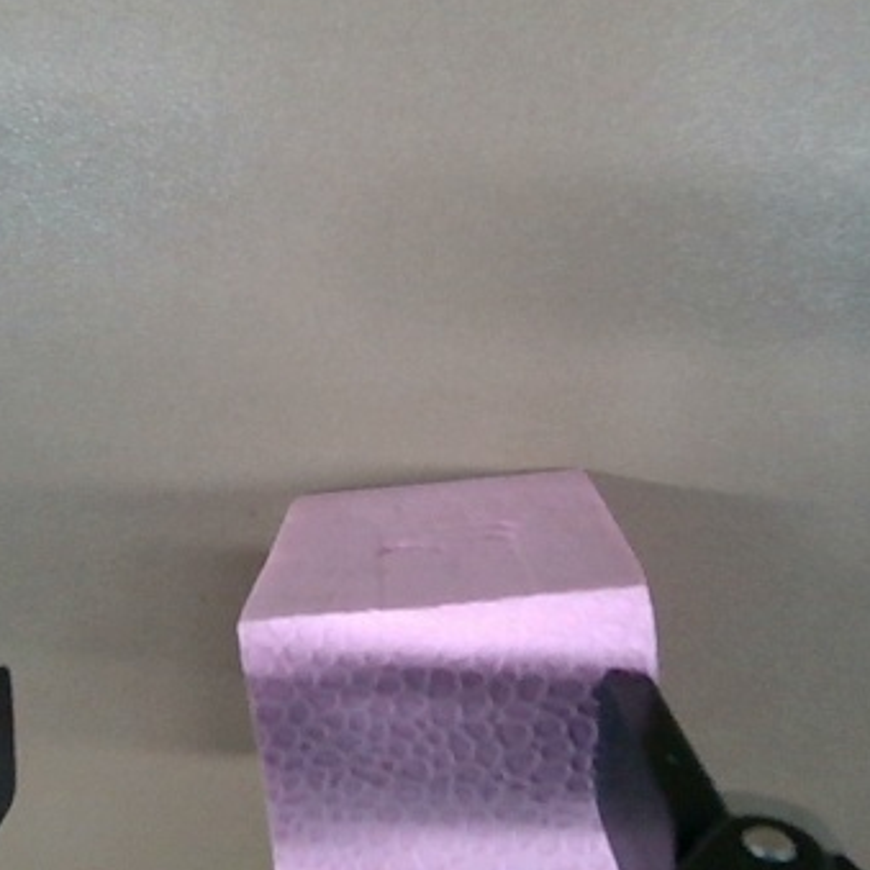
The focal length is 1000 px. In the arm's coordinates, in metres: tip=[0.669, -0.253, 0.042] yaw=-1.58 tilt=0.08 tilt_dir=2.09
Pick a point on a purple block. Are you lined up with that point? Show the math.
Purple block: at (432, 627)
Where the gripper would land: (307, 725)
Offset right in the image ~ 0.022 m
Offset up in the image ~ 0.025 m
Image right, in the arm's axes = (cos(yaw), sin(yaw)) = (cos(-1.58), sin(-1.58)) = (-0.009, -1.000)
Image up, in the arm's axes = (-sin(yaw), cos(yaw)) = (1.000, -0.009)
Move = offset right * image right + offset up * image up = 0.022 * (-0.009, -1.000) + 0.025 * (1.000, -0.009) = (0.025, -0.022) m
Target = tip + move = (0.669, -0.253) + (0.025, -0.022) = (0.694, -0.275) m
Distance to move = sqrt(0.025**2 + (-0.022)**2) = 0.033 m
Lined up (within 0.02 m)? 0.033 >= 0.02, so no
